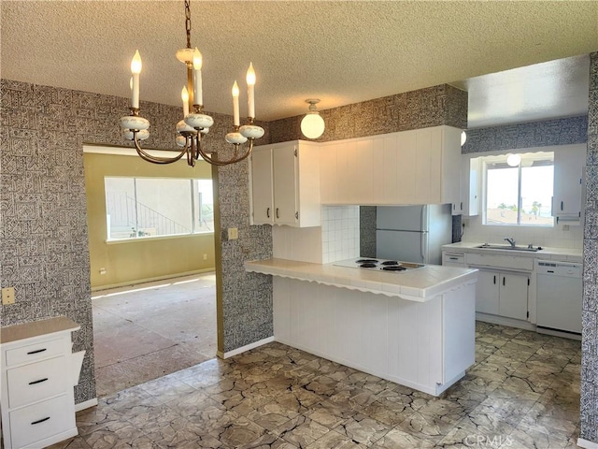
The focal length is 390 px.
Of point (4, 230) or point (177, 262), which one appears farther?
point (177, 262)

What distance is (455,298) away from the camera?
10.4 ft

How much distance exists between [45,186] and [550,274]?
195 inches

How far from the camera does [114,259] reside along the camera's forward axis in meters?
7.43

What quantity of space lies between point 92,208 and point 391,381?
6.13 m

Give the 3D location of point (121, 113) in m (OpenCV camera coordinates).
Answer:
(-1.45, -0.91, 3.21)

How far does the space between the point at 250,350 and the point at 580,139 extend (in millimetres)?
4487

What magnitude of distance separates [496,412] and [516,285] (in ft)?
7.25

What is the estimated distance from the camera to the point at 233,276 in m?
4.03

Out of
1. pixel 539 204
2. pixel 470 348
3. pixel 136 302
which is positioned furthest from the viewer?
pixel 136 302

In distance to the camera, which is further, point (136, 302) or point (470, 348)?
point (136, 302)

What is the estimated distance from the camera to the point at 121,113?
3.21 metres

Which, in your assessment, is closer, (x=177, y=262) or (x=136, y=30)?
(x=136, y=30)

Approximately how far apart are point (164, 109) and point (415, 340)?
2.92 m

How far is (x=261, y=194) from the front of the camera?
404 centimetres

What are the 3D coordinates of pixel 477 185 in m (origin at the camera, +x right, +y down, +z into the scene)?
(2.56, -0.55, 5.60)

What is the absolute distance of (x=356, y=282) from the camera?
3164mm

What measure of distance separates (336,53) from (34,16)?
4.94 feet

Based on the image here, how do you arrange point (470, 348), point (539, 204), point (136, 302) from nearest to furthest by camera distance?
1. point (470, 348)
2. point (539, 204)
3. point (136, 302)

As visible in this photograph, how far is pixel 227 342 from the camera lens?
4.00 m

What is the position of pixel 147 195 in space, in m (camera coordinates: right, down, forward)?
(-3.13, -0.59, 8.06)

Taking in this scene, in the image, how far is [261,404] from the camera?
9.95 feet

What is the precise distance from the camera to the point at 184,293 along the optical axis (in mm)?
6906
